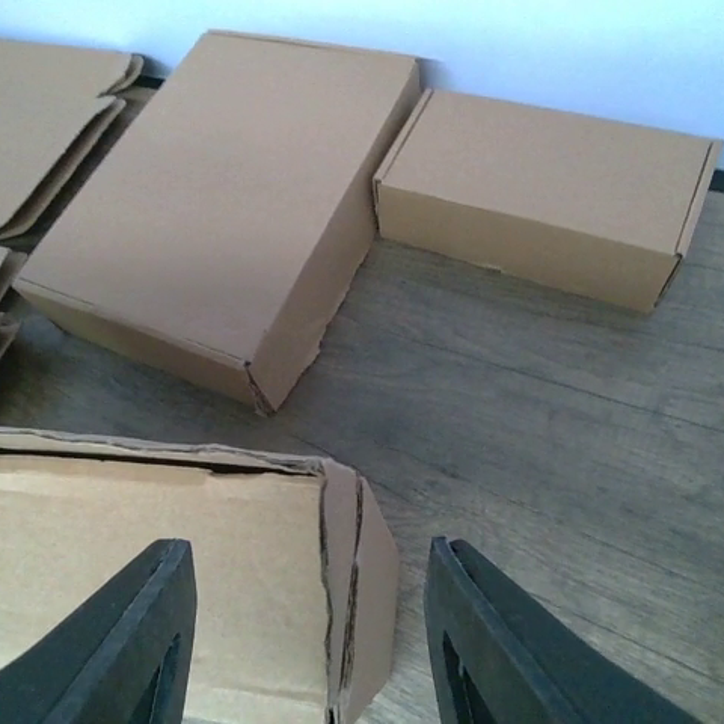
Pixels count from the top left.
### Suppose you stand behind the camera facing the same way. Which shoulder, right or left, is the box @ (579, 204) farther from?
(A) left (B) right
A

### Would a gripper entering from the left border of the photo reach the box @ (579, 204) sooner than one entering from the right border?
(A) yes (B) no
B

